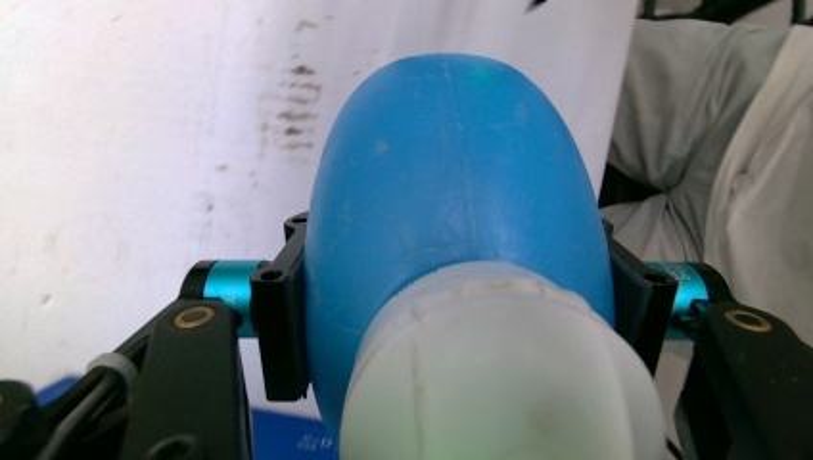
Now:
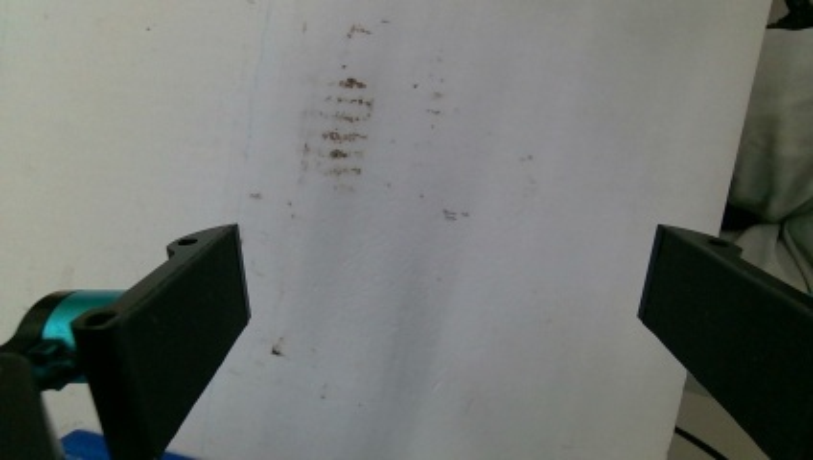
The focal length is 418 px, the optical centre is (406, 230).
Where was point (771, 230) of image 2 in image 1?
[661, 200]
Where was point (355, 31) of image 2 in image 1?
[304, 25]
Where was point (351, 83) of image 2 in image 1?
[302, 70]
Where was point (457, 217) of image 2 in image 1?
hidden
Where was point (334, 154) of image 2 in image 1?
[288, 132]
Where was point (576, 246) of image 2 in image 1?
hidden
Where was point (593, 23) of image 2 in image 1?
[501, 23]
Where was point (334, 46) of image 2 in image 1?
[286, 38]
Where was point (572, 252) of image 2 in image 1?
hidden
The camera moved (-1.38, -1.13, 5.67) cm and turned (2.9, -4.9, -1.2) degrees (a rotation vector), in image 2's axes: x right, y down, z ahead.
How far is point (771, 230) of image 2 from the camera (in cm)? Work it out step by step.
Same point in image 1: (661, 200)
Lens distortion: small
Without the rotation = (661, 200) rotated by (-2.9, 4.9, 1.2) degrees = (713, 226)
Shift in x = 713 - 771 = -58 px
Pixels from centre = 713 - 406 = 307 px
Depth = (focal length × move right - pixels from centre × move ahead) / shift = (418 × (-1.38) - 307 × 5.67) / (-58) = (-576.84 - 1740.69) / (-58) = -2317.53 / (-58) = 40.0 cm
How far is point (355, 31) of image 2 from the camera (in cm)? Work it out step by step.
Same point in image 1: (304, 25)
Lens distortion: small
Without the rotation = (304, 25) rotated by (-2.9, 4.9, 1.2) degrees = (347, 52)
Shift in y = 52 - 31 = 21 px
Pixels from centre = 52 - 230 = -178 px
Depth = (focal length × move down - pixels from centre × move ahead) / shift = (418 × (-1.13) - (-178) × 5.67) / 21 = (-472.34 - (-1009.26)) / 21 = 536.92 / 21 = 25.6 cm
